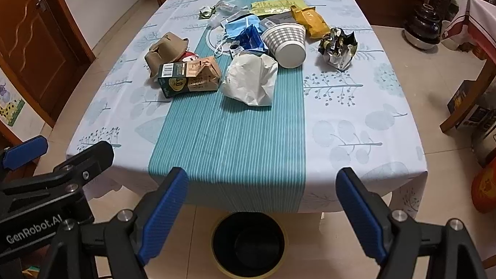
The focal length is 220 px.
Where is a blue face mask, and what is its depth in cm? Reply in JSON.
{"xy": [233, 28], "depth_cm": 47.2}
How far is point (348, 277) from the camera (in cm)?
61.6
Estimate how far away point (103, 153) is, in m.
0.123
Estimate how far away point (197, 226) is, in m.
0.817
